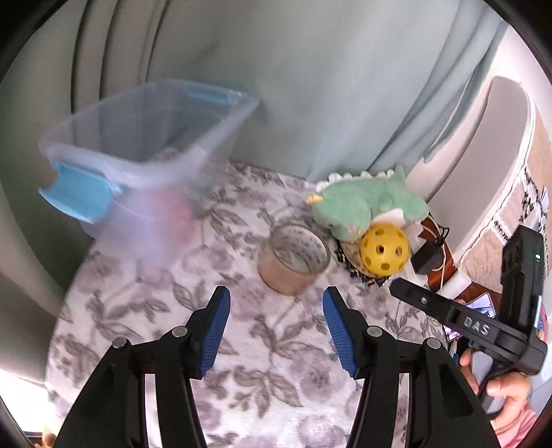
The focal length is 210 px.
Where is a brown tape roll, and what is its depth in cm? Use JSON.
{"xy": [294, 255], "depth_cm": 32.0}
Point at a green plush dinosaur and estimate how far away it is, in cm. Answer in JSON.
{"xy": [345, 204], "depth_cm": 31.8}
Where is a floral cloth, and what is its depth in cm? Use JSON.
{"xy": [276, 386], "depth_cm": 18.3}
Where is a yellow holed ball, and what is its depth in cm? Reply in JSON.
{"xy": [384, 247], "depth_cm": 29.6}
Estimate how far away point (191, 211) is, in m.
0.262
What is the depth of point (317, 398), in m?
0.181
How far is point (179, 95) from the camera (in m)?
0.310
